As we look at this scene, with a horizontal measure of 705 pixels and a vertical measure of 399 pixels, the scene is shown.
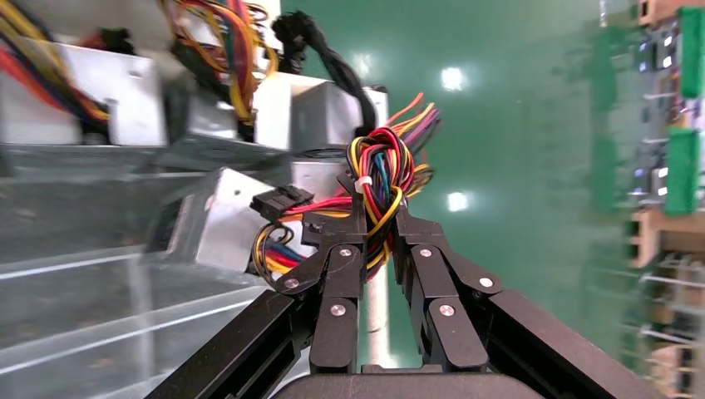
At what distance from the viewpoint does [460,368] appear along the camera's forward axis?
73mm

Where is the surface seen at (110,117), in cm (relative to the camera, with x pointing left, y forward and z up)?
(16.5, 24.2, 5.8)

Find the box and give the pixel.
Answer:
(219,222)

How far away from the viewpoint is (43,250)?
1.078ft

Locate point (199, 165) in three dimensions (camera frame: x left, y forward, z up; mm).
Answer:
(163, 380, 41)

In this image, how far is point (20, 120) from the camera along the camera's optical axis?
0.220 meters

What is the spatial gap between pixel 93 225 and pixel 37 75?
7.10 inches

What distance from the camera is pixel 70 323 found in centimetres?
34.4

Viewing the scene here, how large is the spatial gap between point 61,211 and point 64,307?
0.091m

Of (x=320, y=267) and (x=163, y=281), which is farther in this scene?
(x=163, y=281)

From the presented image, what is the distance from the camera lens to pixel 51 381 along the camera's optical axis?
1.104 ft

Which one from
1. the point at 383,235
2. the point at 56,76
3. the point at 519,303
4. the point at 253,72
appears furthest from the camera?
the point at 253,72

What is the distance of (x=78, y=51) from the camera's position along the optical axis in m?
0.231

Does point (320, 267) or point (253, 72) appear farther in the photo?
point (253, 72)

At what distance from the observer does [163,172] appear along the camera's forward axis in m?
0.379

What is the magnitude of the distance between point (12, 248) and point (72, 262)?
0.147 ft

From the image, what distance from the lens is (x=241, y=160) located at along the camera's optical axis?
0.367 meters

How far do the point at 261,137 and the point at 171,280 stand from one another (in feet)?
0.675
